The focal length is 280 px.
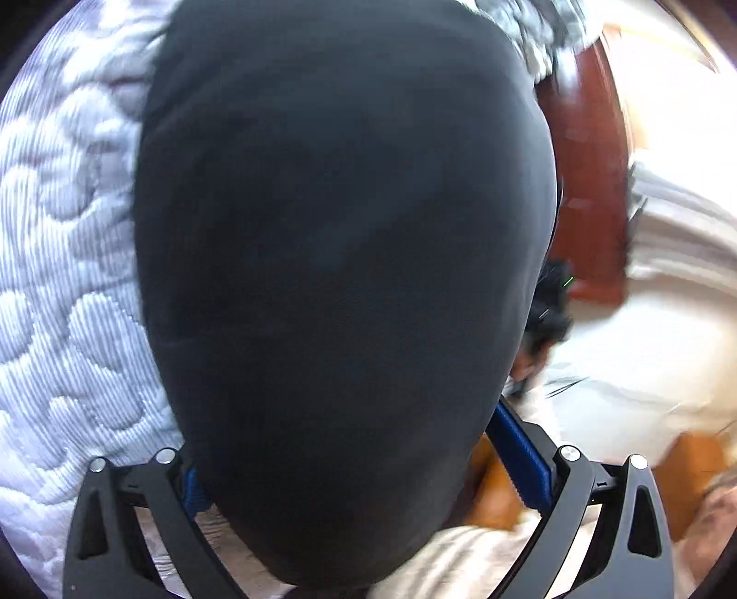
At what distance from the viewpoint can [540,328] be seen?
32.3 centimetres

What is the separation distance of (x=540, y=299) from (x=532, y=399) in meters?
0.159

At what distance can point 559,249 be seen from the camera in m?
1.059

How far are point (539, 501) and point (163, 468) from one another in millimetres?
108

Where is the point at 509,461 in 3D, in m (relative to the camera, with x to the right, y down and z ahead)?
(0.051, 0.054, 0.083)

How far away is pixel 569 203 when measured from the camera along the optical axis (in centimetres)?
96.2

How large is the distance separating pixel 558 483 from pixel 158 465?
115mm

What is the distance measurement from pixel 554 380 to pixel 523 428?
1.544 m

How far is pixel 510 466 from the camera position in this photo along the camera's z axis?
8.2cm

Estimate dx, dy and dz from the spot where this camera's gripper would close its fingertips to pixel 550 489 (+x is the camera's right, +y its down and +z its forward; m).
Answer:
(0.052, 0.016, -0.074)

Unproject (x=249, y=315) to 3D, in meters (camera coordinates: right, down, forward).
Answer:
(-0.022, 0.000, 0.050)

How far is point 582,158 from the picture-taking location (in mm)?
855

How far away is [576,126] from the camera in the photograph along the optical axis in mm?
805

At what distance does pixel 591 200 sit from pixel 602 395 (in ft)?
3.422

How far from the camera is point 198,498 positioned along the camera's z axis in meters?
0.058

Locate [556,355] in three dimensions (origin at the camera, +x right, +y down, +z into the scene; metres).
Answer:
(1.009, 0.223, 1.265)

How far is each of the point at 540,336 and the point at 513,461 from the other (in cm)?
31.9

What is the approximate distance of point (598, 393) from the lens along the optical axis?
1151 millimetres

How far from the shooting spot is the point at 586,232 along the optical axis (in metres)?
0.970
